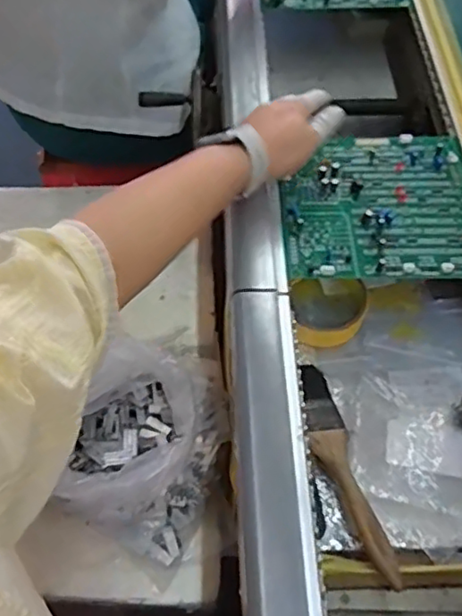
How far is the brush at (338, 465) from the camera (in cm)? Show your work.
Opposite edges: (304, 365), (391, 588)
Actual size across the view ~ 20.6 cm
Apparent size = sqrt((391 - 304)**2 + (588 - 365)**2) = 239 px
Focal length ~ 610 px
Depth = focal length * actual size / apparent size = 610 * 20.6 / 239 = 52.6 cm
